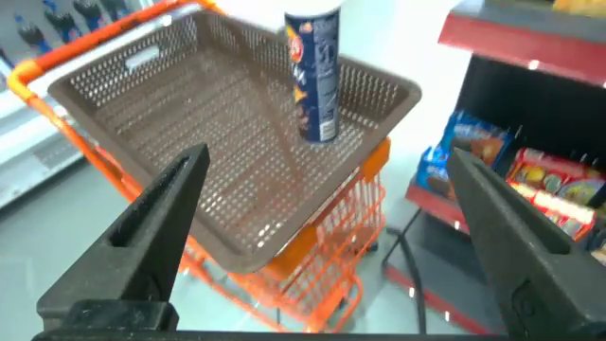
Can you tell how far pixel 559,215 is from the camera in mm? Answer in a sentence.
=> It's 558 mm away.
